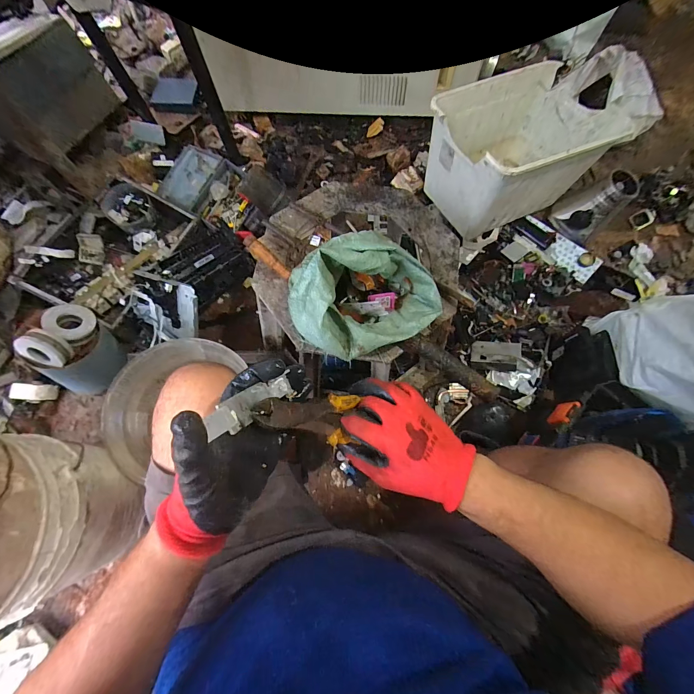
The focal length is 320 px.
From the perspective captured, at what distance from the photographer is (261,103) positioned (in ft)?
3.79

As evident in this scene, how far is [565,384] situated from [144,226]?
4.242 ft

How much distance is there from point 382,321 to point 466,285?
0.59m

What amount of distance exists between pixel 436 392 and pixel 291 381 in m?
0.64

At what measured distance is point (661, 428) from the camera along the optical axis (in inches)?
27.37

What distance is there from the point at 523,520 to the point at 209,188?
1.13 m

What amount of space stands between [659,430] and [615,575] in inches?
24.45

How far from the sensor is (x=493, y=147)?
1.00 m

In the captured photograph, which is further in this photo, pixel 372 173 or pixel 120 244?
pixel 372 173

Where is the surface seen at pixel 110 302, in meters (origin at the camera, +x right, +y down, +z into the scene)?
(-0.661, -0.125, 0.885)

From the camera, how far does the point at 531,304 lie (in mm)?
959

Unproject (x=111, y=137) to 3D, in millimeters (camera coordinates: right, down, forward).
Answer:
(-896, -799, 1209)

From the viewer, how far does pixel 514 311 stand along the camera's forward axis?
0.95 metres

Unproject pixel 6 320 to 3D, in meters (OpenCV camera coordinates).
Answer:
(-1.052, -0.082, 0.981)

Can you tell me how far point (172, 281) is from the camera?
2.580 feet

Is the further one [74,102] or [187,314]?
[74,102]

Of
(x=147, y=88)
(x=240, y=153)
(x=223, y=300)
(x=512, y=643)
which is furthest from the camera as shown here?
(x=147, y=88)

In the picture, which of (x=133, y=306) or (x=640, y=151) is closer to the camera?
(x=133, y=306)

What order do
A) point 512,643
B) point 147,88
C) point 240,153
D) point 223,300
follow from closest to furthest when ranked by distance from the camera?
point 512,643 → point 223,300 → point 240,153 → point 147,88

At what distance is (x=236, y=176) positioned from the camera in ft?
3.39

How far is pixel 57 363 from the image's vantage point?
0.71 m

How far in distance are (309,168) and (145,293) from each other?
681 mm

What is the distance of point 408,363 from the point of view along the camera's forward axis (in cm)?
88.2
